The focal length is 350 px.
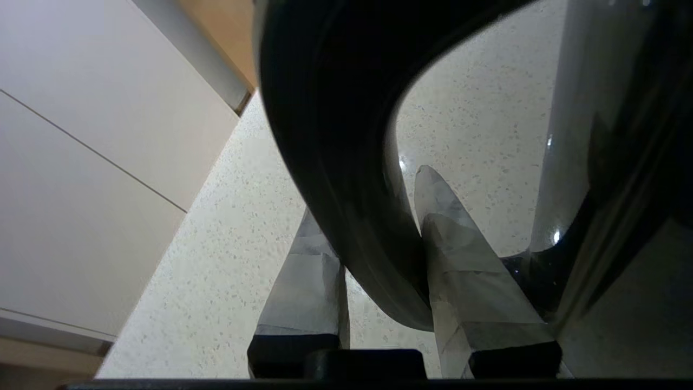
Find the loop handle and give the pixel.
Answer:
(335,163)

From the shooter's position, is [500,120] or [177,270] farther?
[177,270]

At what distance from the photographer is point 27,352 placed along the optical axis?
1310 mm

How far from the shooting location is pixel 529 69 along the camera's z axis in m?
0.311

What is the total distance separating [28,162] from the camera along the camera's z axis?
111.5 centimetres

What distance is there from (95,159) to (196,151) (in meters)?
0.455

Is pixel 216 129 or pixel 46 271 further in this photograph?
pixel 216 129

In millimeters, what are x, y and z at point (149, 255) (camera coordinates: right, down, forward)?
(-816, 225, 1457)

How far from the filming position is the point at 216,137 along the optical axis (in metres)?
1.773

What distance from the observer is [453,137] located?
1.023 feet

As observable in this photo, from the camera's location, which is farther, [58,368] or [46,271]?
[58,368]

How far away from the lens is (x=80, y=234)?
124.3 centimetres

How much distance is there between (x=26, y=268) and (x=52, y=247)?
0.295 ft

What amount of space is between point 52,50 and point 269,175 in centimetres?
126.8

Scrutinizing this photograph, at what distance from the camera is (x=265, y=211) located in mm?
369

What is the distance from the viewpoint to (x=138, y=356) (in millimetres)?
340

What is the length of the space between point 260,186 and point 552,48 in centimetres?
31.5

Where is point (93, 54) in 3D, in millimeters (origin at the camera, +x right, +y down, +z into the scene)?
(-917, -535, 1270)
